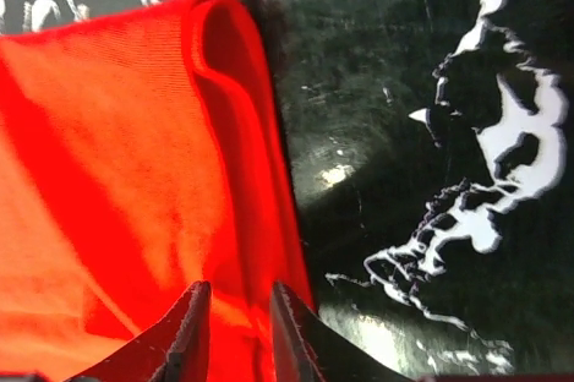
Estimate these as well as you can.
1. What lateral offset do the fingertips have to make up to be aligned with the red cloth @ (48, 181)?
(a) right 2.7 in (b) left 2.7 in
(b) left 2.7 in
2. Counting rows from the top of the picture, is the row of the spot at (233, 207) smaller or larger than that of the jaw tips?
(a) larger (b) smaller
(b) smaller
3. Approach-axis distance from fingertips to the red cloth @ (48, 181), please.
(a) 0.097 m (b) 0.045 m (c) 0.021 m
(b) 0.045 m
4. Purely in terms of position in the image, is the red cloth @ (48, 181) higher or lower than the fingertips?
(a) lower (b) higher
(b) higher
